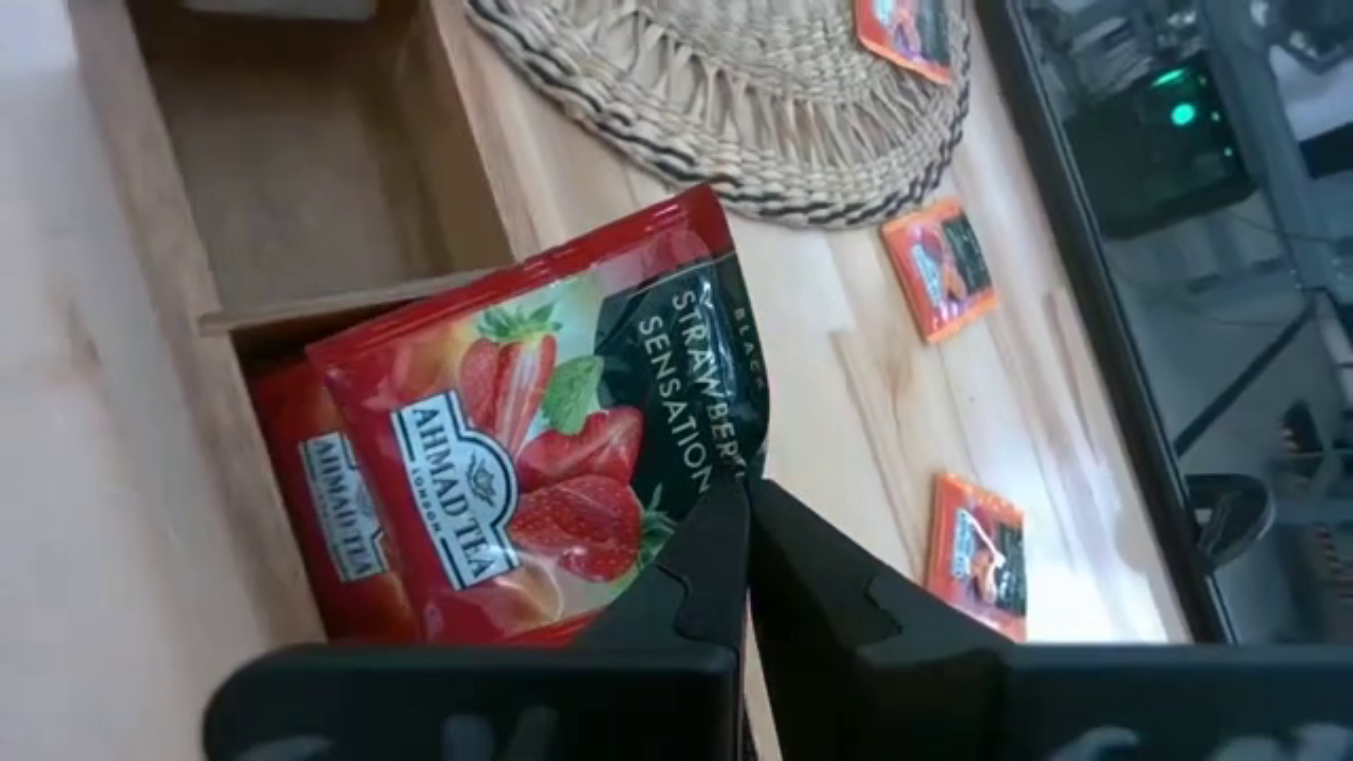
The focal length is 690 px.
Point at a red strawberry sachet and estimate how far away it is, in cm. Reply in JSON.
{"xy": [552, 398], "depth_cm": 11.4}
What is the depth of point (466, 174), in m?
0.18
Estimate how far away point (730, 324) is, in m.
0.11
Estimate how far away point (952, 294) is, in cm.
36.0
